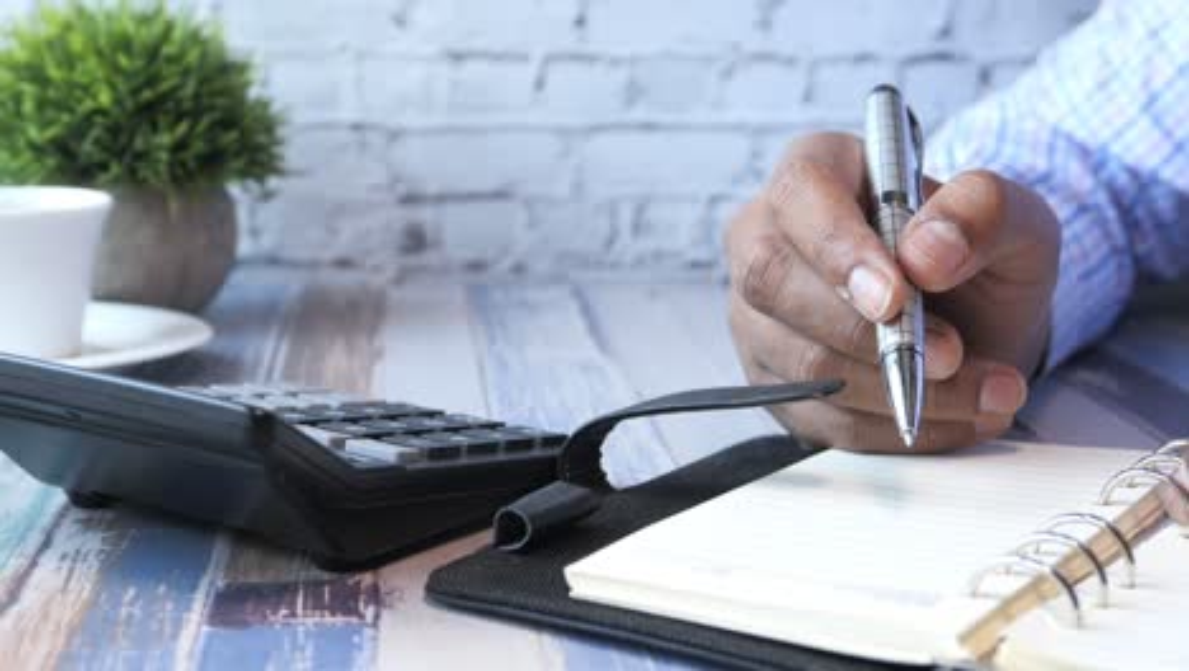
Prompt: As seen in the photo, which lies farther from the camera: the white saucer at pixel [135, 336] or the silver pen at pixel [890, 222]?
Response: The white saucer.

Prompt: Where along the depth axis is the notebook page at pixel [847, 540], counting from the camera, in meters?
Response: 0.750 m.

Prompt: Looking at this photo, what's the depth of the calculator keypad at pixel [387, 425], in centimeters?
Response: 82.0 cm.

